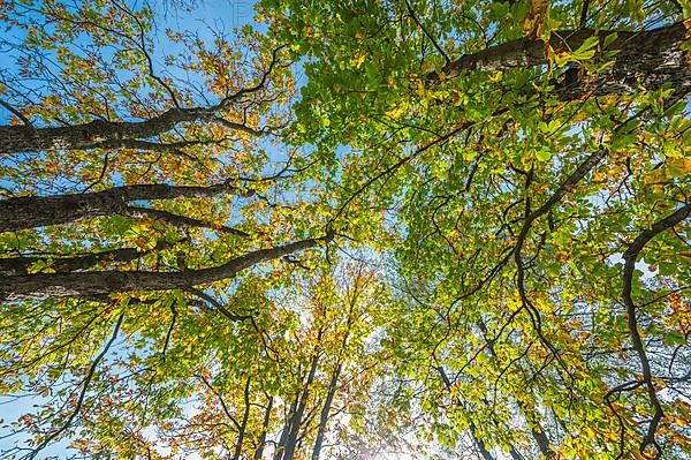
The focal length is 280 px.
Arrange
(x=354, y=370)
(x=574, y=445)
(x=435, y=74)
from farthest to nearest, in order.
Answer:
(x=354, y=370) → (x=574, y=445) → (x=435, y=74)

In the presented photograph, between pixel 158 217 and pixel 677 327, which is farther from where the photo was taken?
pixel 158 217

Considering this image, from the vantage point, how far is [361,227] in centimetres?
564

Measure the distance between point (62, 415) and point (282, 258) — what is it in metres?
4.69

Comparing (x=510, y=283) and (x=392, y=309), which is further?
(x=392, y=309)

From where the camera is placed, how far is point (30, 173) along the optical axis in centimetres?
541

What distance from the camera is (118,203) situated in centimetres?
435

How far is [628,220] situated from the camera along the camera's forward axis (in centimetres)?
252

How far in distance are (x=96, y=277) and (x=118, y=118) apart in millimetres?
4453

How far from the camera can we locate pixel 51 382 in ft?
16.5

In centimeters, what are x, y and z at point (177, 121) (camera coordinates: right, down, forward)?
(-354, -229, 584)

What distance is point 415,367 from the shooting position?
4.08 m

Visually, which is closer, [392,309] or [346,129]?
[346,129]

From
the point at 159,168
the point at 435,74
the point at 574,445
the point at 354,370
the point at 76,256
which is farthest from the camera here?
the point at 354,370

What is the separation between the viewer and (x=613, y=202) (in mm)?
3213

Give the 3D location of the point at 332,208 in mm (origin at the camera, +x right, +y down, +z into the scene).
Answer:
(-259, -428, 5398)

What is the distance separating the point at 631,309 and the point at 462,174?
2.39 m

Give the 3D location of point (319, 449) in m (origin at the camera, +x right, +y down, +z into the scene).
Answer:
(-0.97, 8.17, 10.31)

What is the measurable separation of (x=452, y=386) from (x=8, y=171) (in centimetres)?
875

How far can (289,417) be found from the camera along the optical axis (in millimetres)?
8812

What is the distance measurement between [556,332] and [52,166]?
32.7ft

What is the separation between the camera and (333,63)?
2.92 meters

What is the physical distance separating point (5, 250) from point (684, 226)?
7.84 meters
